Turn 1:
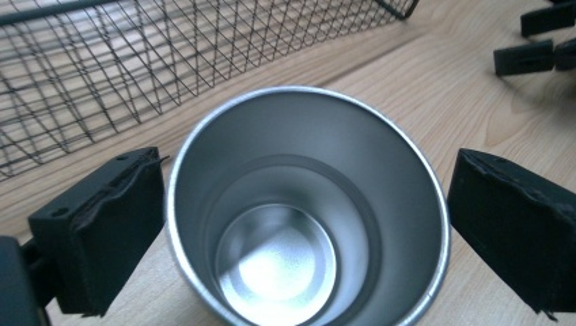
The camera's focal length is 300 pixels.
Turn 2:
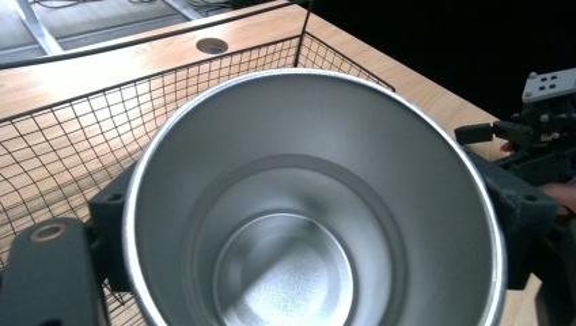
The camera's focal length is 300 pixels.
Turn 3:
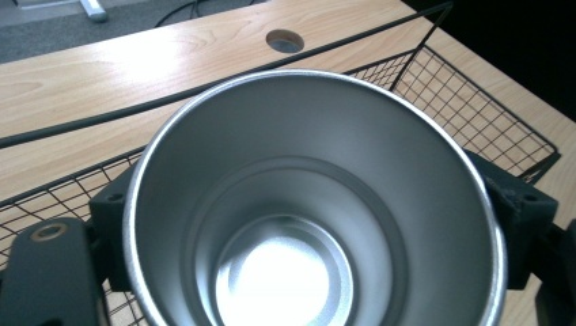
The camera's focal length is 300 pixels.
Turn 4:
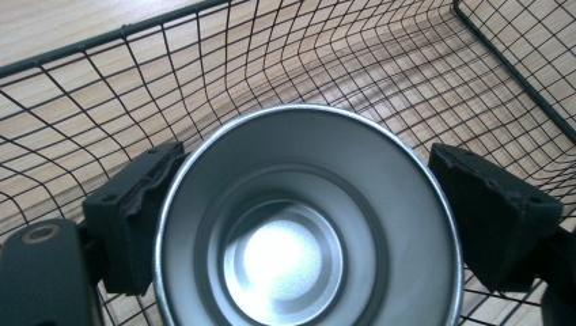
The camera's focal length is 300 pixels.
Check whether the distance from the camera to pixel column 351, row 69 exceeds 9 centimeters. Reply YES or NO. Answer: YES
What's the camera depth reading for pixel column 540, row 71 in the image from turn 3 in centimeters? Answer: 60.1 centimeters.
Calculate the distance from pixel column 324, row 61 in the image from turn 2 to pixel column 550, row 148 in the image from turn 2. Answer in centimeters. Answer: ~31.4 centimeters
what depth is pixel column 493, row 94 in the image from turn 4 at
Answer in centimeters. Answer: Somewhere near 21.4 centimeters.
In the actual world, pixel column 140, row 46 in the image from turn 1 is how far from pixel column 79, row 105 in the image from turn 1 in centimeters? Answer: That's roughly 6.5 centimeters.
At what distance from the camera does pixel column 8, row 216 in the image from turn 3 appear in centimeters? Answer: 20.8 centimeters.
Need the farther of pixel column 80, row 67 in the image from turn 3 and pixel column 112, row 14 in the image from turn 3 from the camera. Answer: Pixel column 112, row 14 in the image from turn 3, I'd say.
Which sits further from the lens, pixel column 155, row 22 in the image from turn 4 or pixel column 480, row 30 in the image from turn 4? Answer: I think pixel column 480, row 30 in the image from turn 4.
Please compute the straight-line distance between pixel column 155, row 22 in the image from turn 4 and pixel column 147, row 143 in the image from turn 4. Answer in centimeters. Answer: Estimated: 8.7 centimeters.
